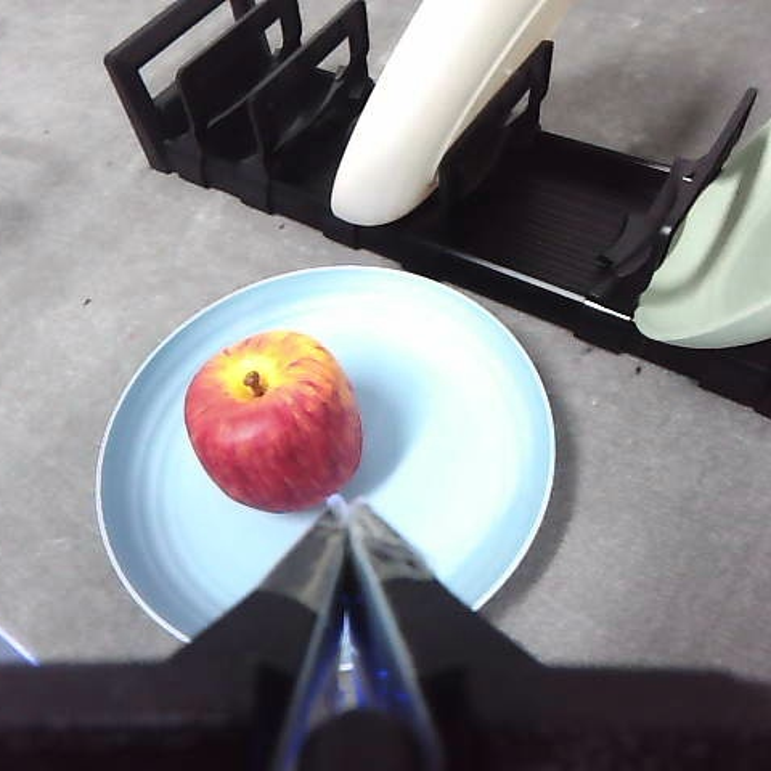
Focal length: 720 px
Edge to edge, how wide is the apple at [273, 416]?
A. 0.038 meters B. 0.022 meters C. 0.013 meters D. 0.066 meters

D. 0.066 meters

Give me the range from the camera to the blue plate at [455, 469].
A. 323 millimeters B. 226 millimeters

A. 323 millimeters

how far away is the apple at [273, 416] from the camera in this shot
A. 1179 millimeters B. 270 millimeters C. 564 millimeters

B. 270 millimeters

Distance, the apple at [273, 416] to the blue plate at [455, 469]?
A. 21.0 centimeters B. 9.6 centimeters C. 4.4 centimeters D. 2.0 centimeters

B. 9.6 centimeters

